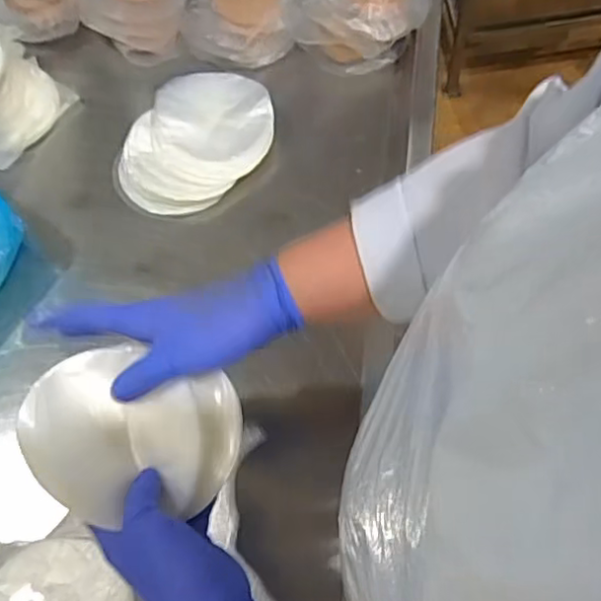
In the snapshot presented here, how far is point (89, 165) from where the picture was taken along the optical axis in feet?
2.482

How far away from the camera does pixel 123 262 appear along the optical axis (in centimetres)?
69.1

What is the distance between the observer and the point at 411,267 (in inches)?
16.33

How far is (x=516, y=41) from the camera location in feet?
5.636

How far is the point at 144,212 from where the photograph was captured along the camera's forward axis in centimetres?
71.4

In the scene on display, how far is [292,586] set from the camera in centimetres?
58.2

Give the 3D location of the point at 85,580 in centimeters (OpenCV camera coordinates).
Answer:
(-18.4, 24.6, 51.6)

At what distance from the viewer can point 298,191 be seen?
2.351 ft

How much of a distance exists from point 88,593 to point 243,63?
594 millimetres

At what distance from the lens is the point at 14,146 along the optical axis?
0.767 m

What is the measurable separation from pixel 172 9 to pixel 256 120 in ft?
0.619

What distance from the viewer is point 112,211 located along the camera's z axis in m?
0.724

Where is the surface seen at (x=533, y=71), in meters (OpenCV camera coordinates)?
(0.620, -0.568, 1.748)

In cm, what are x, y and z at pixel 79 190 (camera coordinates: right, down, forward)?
(-23.7, -10.6, 74.1)
